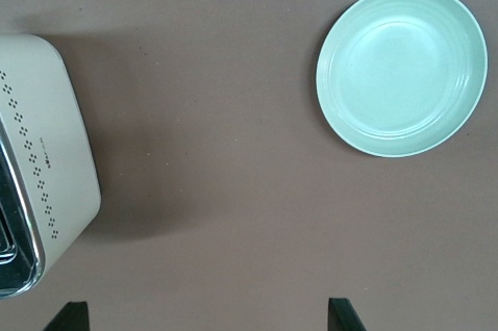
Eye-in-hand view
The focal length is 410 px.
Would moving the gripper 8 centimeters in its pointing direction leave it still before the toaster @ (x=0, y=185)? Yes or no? yes
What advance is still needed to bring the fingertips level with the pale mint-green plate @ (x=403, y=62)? The pale mint-green plate @ (x=403, y=62): 33.4 centimeters.
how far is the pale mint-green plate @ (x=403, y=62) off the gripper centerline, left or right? From here, 21.0 centimeters to the right.
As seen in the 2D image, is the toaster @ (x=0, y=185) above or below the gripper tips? The toaster @ (x=0, y=185) appears above the gripper tips in the 2D image.
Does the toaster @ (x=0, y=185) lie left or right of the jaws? Left, I think.
